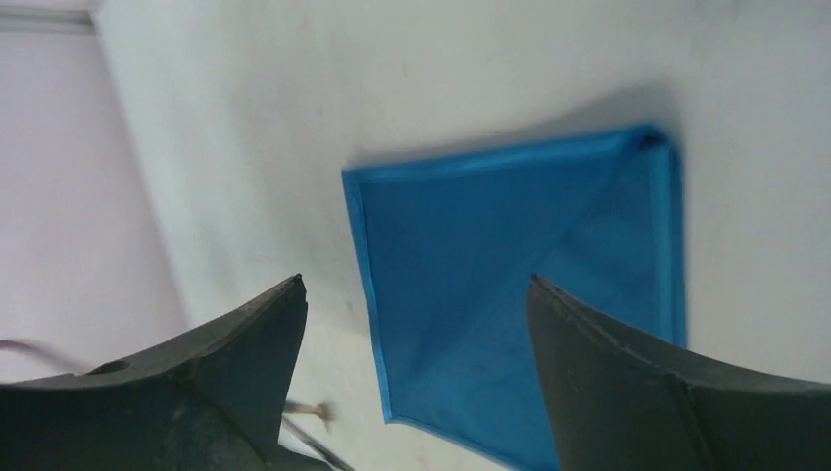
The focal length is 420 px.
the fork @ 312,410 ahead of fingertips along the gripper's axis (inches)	3
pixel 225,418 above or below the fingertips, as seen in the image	below
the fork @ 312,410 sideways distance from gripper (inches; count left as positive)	5
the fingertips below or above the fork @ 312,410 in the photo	above
